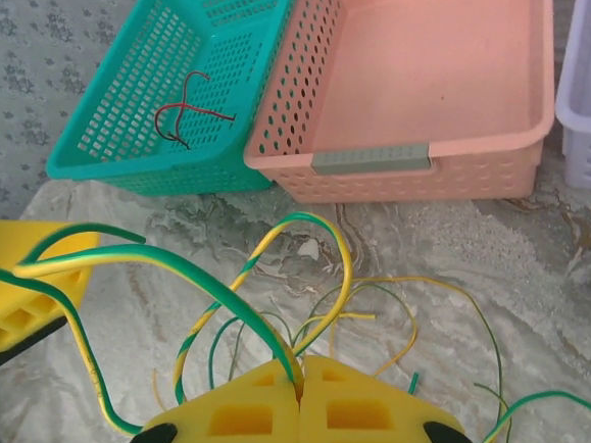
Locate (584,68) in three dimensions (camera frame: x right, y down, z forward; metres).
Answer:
(0.200, -0.106, 0.275)

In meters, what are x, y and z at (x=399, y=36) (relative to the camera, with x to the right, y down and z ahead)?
(0.109, -0.194, 0.419)

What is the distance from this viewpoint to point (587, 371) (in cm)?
22.3

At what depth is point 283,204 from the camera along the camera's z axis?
0.386 metres

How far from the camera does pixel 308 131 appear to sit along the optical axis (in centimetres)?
39.7

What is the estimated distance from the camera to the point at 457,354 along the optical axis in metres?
0.257

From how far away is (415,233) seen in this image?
310mm

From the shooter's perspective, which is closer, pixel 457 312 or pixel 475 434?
pixel 475 434

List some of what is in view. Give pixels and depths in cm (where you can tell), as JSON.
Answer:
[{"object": "cables", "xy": [131, 248]}, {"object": "pink basket", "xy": [415, 178], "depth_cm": 28.6}, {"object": "dark reddish wire", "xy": [184, 106]}, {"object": "teal basket", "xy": [100, 136], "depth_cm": 46.2}]

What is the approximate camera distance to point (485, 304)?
263mm

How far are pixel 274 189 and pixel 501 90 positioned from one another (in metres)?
0.220

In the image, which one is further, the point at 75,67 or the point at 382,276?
the point at 75,67

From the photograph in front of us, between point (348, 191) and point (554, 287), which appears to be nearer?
point (554, 287)

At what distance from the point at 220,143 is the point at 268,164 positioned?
0.040 metres

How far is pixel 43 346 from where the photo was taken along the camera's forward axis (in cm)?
44.9

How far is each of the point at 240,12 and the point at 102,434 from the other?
0.542 m

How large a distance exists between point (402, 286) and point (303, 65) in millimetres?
232

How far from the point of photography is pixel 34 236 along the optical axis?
16.0 cm
